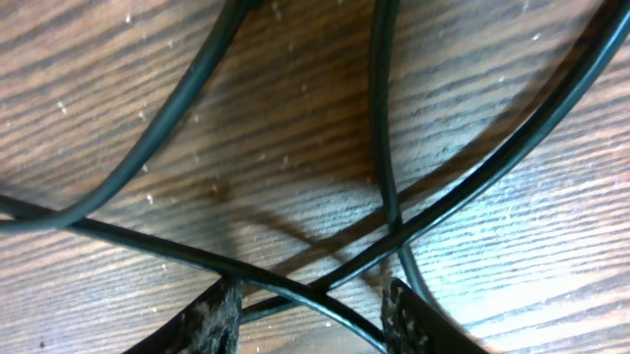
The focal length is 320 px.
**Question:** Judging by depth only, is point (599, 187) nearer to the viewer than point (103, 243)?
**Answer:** Yes.

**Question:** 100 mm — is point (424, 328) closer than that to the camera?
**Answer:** Yes.

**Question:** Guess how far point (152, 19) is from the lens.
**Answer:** 67 mm, roughly.

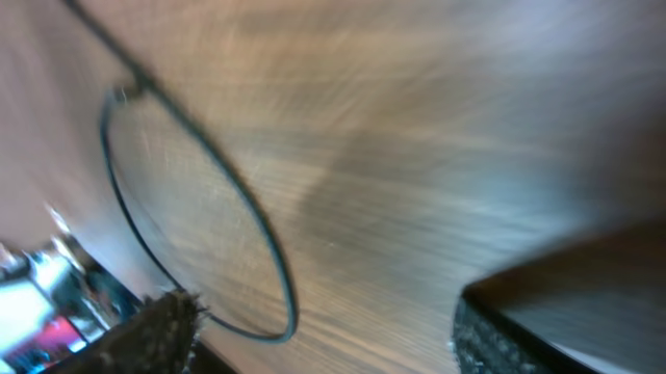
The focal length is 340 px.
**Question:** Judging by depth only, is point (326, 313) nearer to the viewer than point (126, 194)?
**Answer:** Yes.

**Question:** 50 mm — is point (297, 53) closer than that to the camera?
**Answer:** No.

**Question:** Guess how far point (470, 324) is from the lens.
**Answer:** 84 mm, roughly.

